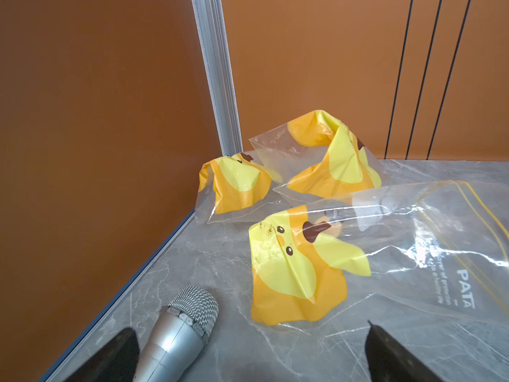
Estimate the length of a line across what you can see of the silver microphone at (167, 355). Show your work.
Physical size ≈ 3.6 cm
Edge pixels: (145, 345), (189, 366)
Size in the image = √((189 − 145)² + (366 − 345)²) = 49 px
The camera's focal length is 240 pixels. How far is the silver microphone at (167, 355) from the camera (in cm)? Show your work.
Distance = focal length × physical size ÷ size in the image = 240 × 3.6 ÷ 49 = 17.6 cm
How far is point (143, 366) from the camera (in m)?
0.17
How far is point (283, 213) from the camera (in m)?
0.21
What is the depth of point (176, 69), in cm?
40.3
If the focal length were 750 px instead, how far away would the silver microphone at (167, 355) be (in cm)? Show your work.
Distance = focal length × physical size ÷ size in the image = 750 × 3.6 ÷ 49 = 55.1 cm
